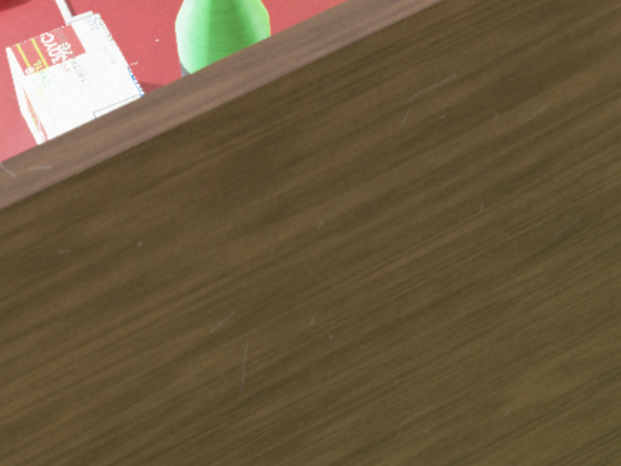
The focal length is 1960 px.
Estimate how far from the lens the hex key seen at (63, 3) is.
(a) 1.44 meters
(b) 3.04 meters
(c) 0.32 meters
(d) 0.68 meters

(a)

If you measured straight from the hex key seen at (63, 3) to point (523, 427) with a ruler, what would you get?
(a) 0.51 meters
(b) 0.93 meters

(a)

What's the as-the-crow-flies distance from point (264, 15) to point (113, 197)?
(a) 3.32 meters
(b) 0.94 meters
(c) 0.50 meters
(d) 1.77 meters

(c)

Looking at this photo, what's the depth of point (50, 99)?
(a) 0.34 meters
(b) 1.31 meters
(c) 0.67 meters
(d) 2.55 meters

(b)

